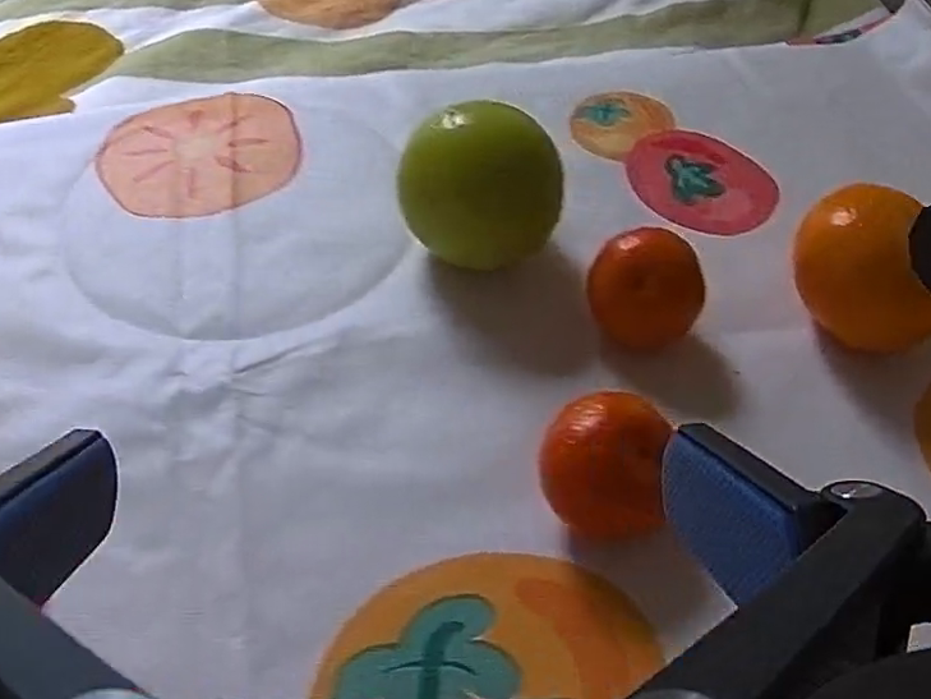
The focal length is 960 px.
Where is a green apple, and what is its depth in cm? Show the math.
Position in the image: (482, 171)
Endpoints: (480, 101), (480, 270)
Span in pixels = 270 - 101 = 169 px
Physical span ~ 5.4 cm
Distance = focal length * physical span / span in pixels = 960 * 5.4 / 169 = 30.7 cm
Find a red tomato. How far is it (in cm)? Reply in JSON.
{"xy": [687, 176], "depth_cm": 35.3}
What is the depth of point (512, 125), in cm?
29.9
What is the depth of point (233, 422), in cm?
27.0
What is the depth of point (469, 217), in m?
0.294
